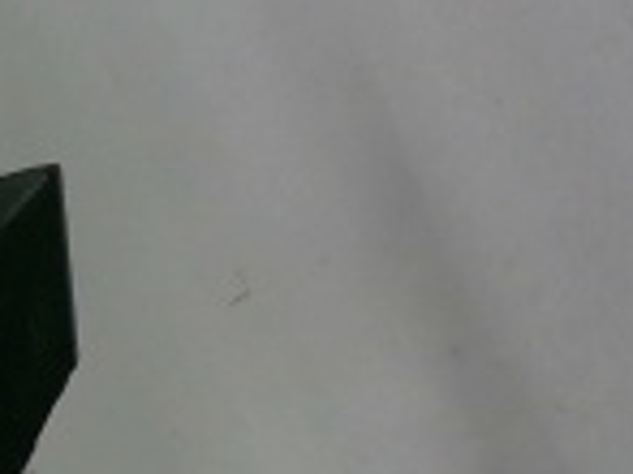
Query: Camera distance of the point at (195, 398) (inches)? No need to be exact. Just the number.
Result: 9
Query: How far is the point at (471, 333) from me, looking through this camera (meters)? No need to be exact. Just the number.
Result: 0.22
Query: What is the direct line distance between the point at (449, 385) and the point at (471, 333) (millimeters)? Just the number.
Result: 13
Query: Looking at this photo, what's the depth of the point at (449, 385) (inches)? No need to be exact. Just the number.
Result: 9
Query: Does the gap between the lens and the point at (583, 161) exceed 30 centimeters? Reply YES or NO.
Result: NO
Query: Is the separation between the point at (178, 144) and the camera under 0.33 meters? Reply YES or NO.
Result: YES
